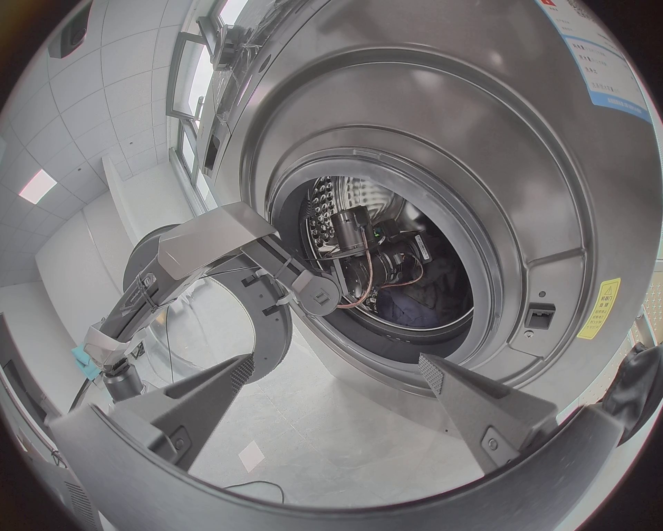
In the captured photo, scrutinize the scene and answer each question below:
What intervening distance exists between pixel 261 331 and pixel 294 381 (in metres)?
0.384

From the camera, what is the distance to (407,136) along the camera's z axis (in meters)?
0.093

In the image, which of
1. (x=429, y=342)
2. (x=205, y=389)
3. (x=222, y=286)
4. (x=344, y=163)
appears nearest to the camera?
(x=205, y=389)

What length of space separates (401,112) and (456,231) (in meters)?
0.083

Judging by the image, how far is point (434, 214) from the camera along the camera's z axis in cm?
10.2

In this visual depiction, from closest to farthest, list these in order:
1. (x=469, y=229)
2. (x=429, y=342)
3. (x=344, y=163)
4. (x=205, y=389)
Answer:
(x=205, y=389) → (x=469, y=229) → (x=344, y=163) → (x=429, y=342)

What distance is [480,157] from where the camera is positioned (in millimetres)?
73

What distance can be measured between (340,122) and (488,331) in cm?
20.3

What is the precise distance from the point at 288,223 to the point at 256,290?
0.156 m

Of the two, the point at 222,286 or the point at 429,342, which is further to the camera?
the point at 222,286

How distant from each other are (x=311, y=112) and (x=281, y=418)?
29.44 inches

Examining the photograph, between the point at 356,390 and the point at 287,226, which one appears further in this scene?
the point at 356,390

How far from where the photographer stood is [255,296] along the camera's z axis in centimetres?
34.2

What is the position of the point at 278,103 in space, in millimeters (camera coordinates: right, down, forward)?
(-49, -151, 128)

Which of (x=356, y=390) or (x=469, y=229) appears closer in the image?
(x=469, y=229)

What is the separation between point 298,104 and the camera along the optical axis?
120mm

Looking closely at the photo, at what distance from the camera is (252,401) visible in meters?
0.555

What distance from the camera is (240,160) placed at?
203mm

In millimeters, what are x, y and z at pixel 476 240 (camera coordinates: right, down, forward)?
(91, -15, 93)

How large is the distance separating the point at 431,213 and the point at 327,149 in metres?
0.093

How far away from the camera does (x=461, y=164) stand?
0.082m

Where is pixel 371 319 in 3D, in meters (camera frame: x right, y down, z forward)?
(0.083, 0.112, 0.350)

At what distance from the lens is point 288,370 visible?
661 millimetres
